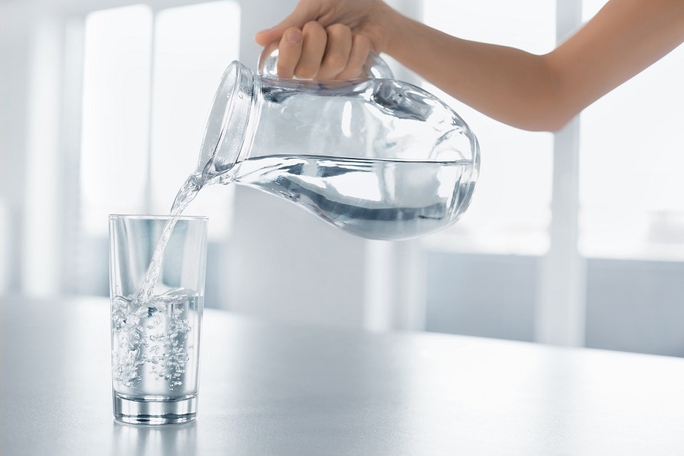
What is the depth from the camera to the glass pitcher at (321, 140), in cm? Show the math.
Edge pixels: (211, 110), (475, 186)
True span across the view ≈ 21.0 cm
Span in pixels = √((475 - 211)² + (186 - 110)²) = 275 px
Focal length ≈ 1410 px
Distance = focal length × true span / span in pixels = 1410 × 21.0 / 275 = 107.7 cm
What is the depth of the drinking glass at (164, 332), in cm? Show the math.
Edge pixels: (158, 216), (158, 424)
True span across the view ≈ 14.5 cm
Span in pixels = 424 - 216 = 208 px
Distance = focal length × true span / span in pixels = 1410 × 14.5 / 208 = 98.3 cm
